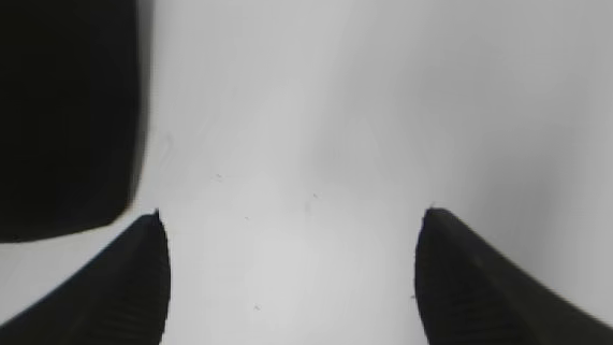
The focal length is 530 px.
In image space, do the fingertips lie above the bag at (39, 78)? No.
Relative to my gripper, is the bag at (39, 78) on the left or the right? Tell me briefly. I'm going with left.
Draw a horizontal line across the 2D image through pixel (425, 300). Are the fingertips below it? No.
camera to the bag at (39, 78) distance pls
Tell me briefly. Close to 23.7 cm.
